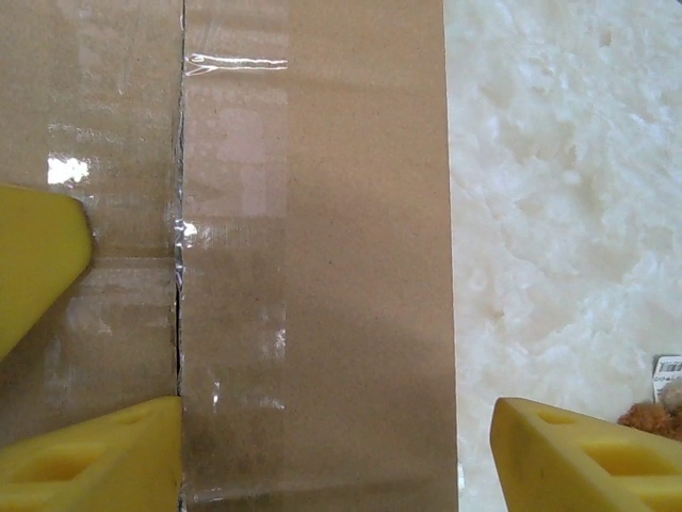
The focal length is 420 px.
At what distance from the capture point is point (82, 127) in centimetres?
9.1

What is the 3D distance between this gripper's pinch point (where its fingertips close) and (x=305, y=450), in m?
0.012

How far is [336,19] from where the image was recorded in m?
0.096

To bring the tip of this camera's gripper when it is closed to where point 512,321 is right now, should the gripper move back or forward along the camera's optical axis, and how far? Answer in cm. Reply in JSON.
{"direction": "forward", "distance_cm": 21.5}

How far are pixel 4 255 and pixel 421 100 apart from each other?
0.091 metres

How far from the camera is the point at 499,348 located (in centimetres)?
30.4

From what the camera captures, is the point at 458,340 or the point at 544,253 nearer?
the point at 458,340

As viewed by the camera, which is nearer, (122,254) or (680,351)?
(122,254)

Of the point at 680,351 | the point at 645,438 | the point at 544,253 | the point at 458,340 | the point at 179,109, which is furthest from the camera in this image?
the point at 680,351

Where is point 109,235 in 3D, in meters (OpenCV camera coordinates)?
(-0.050, -0.005, 0.090)

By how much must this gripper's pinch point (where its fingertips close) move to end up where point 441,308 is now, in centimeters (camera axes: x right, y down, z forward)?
(2.2, -2.5, 0.0)

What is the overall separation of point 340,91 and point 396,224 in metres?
0.033

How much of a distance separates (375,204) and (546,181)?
283 millimetres

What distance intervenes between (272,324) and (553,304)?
295 mm

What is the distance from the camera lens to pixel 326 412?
8.6 cm

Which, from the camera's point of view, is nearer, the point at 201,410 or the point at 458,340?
the point at 201,410

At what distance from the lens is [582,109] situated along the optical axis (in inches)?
13.45

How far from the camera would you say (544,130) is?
1.078 ft

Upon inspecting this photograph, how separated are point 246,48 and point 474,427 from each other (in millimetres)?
284

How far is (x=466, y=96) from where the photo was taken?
309 mm

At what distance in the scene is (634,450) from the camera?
0.070 m

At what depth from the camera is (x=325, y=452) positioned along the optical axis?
8.5cm

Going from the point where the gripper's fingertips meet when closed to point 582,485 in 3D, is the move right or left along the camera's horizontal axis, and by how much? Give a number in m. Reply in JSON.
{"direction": "right", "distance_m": 0.035}

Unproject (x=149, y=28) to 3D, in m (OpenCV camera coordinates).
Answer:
(-0.044, -0.053, 0.095)

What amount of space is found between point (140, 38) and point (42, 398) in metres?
0.081

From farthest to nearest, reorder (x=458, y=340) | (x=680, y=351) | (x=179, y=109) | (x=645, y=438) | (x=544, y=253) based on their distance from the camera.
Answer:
(x=680, y=351) → (x=544, y=253) → (x=458, y=340) → (x=179, y=109) → (x=645, y=438)

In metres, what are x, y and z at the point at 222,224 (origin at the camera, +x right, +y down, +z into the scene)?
(-0.025, -0.007, 0.087)
